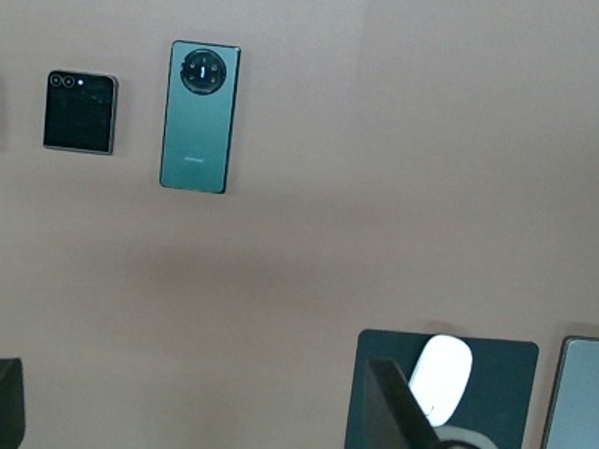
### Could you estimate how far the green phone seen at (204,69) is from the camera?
0.596 meters

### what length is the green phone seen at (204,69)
0.155 meters

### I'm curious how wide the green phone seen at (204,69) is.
0.071 meters

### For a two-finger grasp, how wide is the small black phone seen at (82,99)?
0.073 meters

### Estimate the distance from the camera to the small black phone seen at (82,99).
0.607 meters

